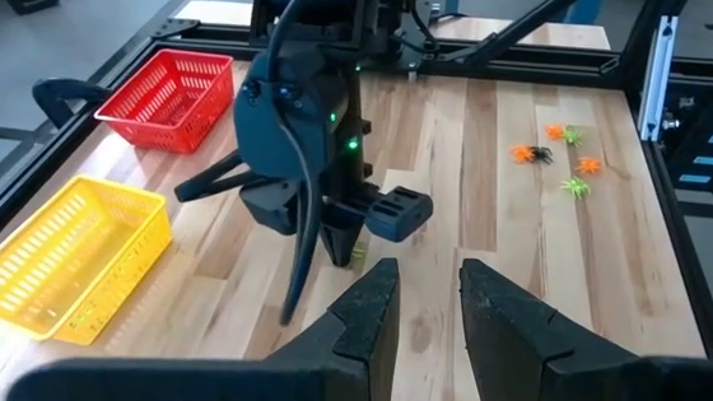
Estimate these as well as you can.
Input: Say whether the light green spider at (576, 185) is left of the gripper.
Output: No.
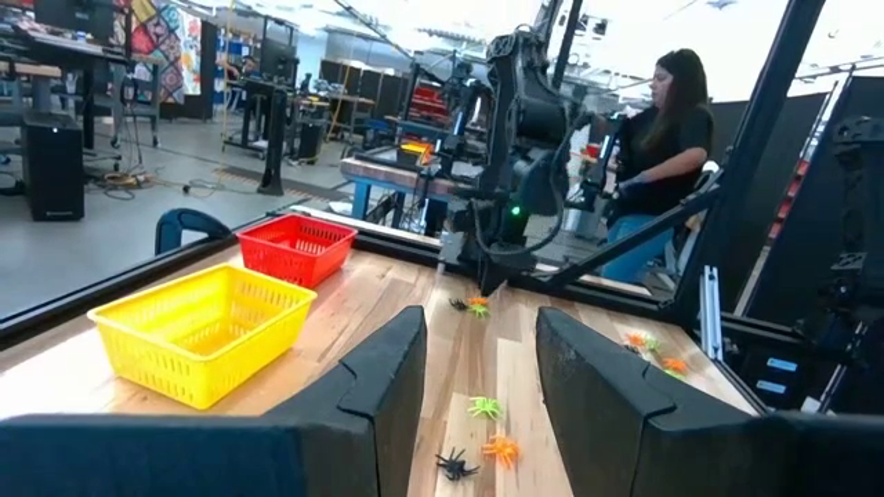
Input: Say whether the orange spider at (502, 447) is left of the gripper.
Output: No.
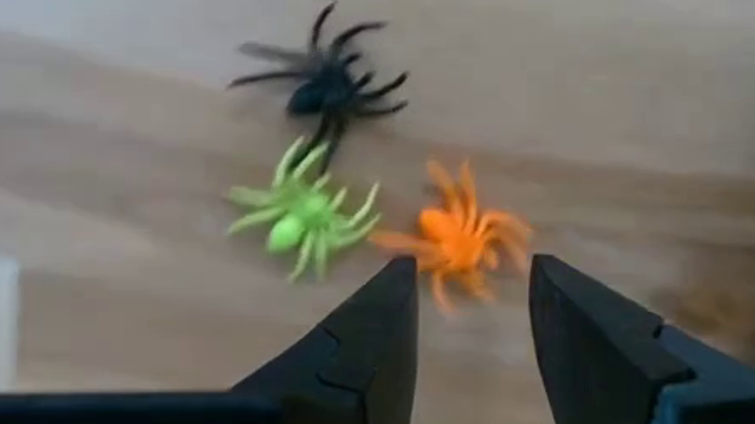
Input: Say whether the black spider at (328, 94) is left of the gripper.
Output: Yes.
